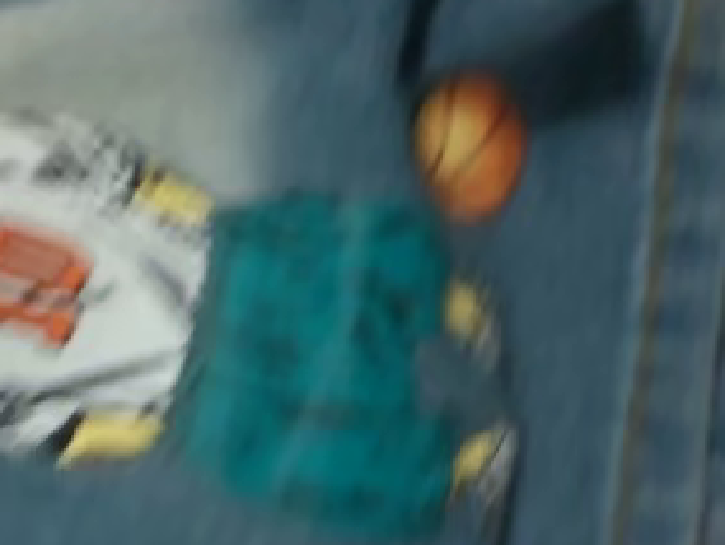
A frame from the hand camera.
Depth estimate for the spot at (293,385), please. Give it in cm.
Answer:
27 cm
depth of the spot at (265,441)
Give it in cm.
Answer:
27 cm
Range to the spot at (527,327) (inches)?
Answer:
12 in
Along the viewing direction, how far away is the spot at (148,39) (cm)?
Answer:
28 cm
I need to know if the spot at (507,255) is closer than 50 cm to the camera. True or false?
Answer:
true
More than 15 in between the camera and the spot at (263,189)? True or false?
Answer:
false
